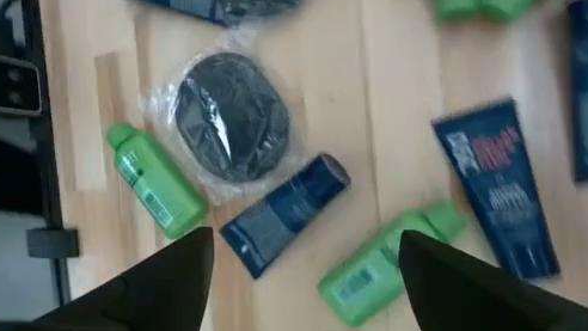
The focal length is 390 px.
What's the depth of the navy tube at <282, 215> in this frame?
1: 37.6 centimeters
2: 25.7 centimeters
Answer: 2
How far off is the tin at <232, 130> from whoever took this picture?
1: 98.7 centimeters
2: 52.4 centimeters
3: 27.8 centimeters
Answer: 3
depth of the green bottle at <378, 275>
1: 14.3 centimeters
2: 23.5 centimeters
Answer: 2
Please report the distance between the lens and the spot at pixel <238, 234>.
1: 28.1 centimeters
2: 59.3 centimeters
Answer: 1
